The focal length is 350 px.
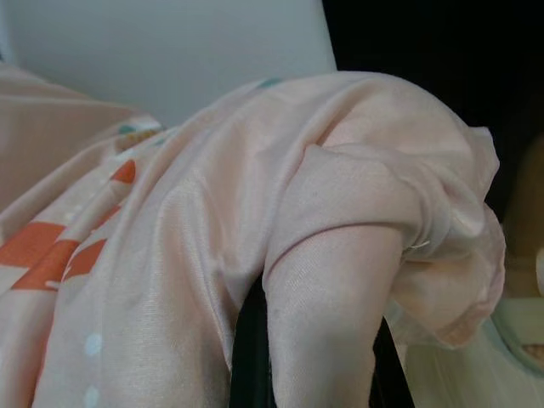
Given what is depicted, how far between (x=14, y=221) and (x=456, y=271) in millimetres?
176

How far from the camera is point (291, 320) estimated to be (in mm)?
62

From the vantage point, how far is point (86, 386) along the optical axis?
80mm

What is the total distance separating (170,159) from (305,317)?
0.098 m

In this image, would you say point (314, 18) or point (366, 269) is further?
point (314, 18)

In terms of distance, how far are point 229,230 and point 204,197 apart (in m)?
0.012

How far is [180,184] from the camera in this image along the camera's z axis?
0.316 feet

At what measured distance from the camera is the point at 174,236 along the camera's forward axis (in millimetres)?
90

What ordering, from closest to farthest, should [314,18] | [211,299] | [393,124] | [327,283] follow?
[327,283] < [211,299] < [393,124] < [314,18]

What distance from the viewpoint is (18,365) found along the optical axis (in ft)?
0.332

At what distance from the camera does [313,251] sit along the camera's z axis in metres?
0.065

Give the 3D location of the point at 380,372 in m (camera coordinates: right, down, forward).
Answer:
(0.020, 0.031, 0.062)

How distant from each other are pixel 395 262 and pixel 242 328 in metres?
0.035

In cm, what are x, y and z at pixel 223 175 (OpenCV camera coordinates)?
(-1.5, -0.7, 10.3)

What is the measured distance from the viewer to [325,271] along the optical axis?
6.2 centimetres

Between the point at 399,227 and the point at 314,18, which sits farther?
the point at 314,18

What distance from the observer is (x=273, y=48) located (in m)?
0.397

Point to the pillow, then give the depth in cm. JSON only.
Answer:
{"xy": [340, 213], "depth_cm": 6.6}
